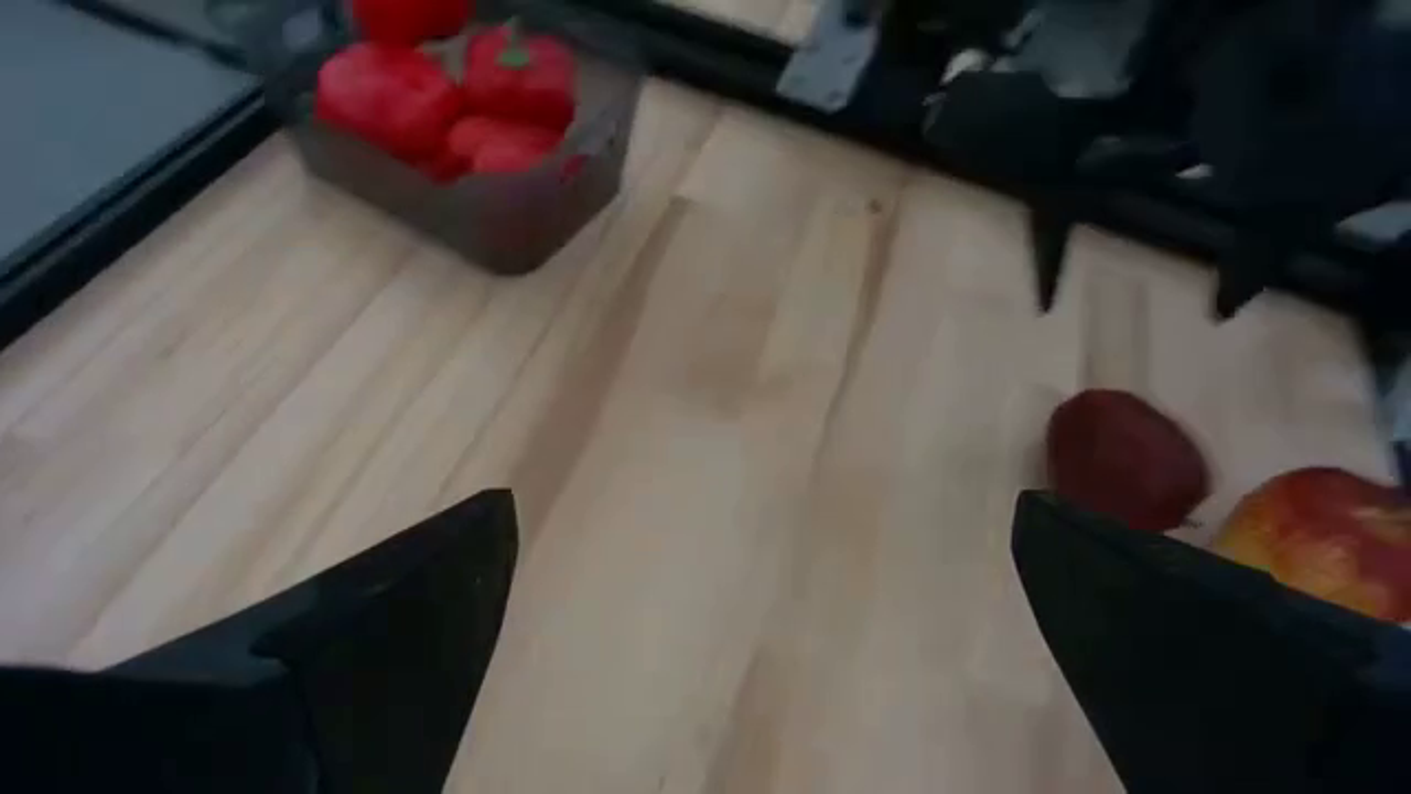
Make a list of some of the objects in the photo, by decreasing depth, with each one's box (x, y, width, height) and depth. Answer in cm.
1. red tomato: [463, 22, 112, 110], 39.1 cm
2. red tomato: [315, 42, 148, 119], 37.8 cm
3. gray plastic basket: [223, 0, 419, 273], 37.8 cm
4. red tomato: [448, 117, 114, 57], 37.2 cm
5. dark red fruit: [1047, 390, 163, 142], 33.9 cm
6. red and yellow apple: [1215, 468, 196, 156], 29.9 cm

